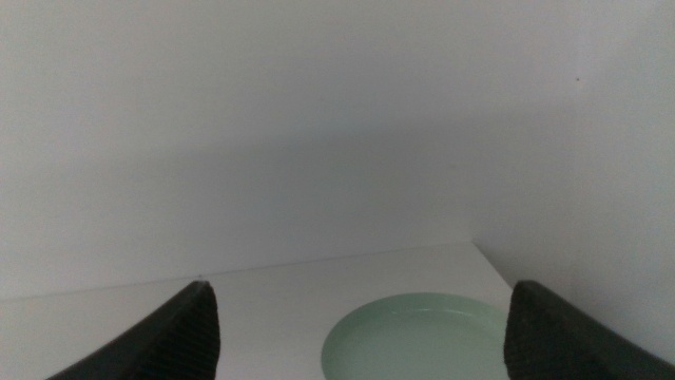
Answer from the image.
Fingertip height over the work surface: 22.2 centimetres
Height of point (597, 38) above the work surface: 27.3 centimetres
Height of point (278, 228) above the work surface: 5.0 centimetres
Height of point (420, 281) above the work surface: 0.0 centimetres
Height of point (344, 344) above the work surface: 0.0 centimetres
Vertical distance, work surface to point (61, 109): 23.4 centimetres
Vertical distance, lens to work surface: 28.7 centimetres
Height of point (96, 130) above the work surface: 20.5 centimetres
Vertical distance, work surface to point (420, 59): 26.3 centimetres
